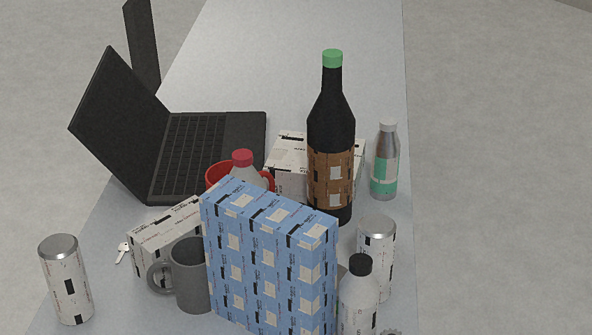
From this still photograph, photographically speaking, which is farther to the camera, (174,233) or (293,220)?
(174,233)

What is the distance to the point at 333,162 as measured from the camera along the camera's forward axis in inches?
42.50

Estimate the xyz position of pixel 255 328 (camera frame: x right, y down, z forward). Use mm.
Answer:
(-56, 222, 965)

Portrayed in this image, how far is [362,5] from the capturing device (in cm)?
192.7

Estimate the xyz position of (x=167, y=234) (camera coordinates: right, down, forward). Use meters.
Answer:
(-0.189, 0.098, 1.026)

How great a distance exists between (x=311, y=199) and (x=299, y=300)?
0.289m

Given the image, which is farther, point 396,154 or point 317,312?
point 396,154

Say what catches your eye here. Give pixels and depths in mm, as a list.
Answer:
- can (66, 278): 935 mm
- laptop (158, 136): 1350 mm
- bottle (358, 298): 882 mm
- mug (184, 276): 963 mm

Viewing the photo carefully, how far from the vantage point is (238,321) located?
980 mm

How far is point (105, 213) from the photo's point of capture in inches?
47.05

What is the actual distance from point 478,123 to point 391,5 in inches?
38.94

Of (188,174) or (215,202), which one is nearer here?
(215,202)

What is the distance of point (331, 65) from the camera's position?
3.308 feet

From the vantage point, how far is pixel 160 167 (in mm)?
1284

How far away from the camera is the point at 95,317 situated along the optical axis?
3.289ft

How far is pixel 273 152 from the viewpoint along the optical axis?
4.117 feet

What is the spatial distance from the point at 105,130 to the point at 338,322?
21.21 inches

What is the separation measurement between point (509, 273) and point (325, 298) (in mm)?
1329
